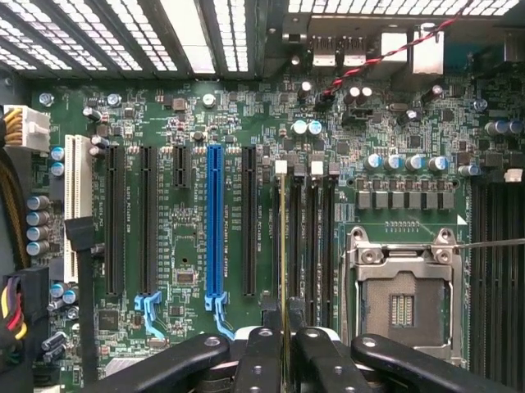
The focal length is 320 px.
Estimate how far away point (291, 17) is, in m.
0.166
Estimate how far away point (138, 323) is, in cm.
19.9
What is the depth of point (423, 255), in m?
0.201
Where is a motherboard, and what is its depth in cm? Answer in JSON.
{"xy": [181, 168], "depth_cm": 19.2}
